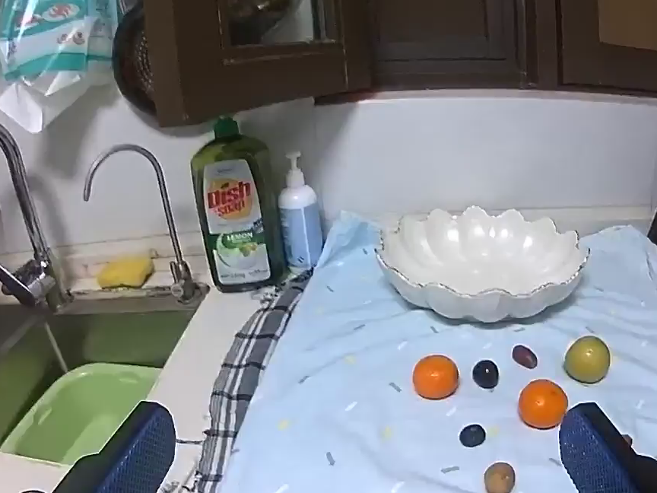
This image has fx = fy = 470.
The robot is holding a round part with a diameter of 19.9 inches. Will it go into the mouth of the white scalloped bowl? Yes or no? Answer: no
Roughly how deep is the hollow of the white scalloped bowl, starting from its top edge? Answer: 2.4 inches
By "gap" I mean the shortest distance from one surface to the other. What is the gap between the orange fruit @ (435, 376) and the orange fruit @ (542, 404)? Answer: 2.7 inches
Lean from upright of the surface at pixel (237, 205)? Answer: 0 degrees
